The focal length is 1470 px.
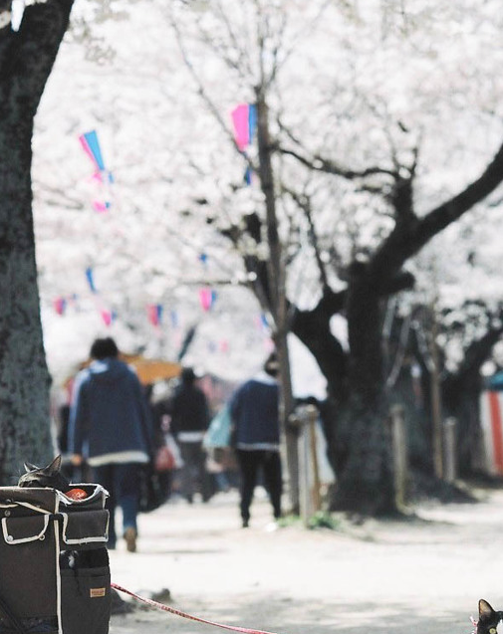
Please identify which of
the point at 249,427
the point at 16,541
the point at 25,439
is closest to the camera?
the point at 16,541

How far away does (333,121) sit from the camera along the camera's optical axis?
1863cm

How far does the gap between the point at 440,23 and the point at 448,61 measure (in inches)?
167

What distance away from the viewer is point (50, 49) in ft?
30.3

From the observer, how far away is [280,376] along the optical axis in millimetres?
15875

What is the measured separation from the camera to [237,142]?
15885 mm

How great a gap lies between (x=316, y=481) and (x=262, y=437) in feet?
2.59

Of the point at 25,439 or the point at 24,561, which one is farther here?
the point at 25,439

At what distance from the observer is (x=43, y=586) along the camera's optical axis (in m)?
5.26

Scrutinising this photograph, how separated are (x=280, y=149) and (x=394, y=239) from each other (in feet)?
6.07

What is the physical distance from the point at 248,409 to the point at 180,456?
8.61m

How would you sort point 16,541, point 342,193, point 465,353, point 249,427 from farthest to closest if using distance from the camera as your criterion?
1. point 465,353
2. point 342,193
3. point 249,427
4. point 16,541

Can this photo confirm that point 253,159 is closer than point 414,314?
Yes

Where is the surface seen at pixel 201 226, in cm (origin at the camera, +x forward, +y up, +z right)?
(1896, 117, -64)

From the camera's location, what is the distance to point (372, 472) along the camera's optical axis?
17.7 meters

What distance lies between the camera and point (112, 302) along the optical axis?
2662cm

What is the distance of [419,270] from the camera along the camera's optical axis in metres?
24.6

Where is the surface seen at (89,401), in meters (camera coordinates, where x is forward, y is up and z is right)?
(12.32, -0.71, -1.37)

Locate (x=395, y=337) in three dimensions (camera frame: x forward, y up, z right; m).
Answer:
(26.11, -0.37, 2.56)

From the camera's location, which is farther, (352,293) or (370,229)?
(370,229)

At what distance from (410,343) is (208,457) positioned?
4.63 m

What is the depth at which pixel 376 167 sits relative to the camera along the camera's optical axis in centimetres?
1700

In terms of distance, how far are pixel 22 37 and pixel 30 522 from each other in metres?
4.68
